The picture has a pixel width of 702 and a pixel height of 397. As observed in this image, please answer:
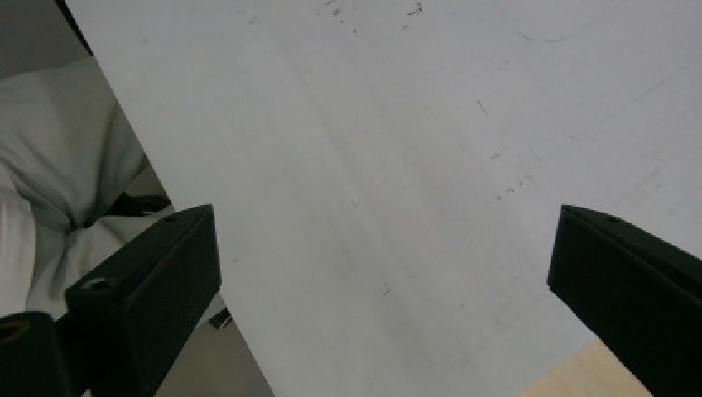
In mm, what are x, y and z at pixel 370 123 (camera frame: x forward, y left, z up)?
(273, -15, 57)

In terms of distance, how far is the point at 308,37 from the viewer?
28.6 centimetres

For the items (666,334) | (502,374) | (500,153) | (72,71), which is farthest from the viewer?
(72,71)

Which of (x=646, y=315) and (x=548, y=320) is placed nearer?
(x=646, y=315)

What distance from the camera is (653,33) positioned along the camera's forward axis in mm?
292

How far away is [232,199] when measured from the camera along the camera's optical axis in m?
0.26

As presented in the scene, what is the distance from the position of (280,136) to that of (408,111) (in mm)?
99

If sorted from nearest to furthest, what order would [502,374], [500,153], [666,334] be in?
[666,334], [502,374], [500,153]

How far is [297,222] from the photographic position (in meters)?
0.26

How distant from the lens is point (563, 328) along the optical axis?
24.8cm

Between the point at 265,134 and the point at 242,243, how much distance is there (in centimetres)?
8.3

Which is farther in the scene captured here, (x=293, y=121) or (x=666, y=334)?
(x=293, y=121)

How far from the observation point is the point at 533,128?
0.902ft

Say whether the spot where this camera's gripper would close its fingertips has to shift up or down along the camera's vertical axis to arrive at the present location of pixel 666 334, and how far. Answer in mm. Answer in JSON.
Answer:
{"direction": "down", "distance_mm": 18}

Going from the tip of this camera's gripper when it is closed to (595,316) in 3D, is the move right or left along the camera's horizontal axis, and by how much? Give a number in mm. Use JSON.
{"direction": "right", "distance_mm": 46}

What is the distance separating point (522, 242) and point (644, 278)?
205mm

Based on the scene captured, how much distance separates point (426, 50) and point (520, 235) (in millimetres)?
160

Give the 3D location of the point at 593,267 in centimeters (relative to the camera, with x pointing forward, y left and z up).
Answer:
(7.9, -5.4, -1.5)

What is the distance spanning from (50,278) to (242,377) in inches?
24.35

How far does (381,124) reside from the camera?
0.27 metres

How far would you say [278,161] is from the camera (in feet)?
0.88

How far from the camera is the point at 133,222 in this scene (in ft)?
1.30

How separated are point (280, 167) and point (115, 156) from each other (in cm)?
28.0

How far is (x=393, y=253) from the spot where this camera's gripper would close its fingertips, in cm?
14.8

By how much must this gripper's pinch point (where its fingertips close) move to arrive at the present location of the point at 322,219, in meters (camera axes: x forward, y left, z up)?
(0.147, 0.029, -0.009)

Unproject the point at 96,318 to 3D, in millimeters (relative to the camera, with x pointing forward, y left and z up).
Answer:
(57, 40, -19)
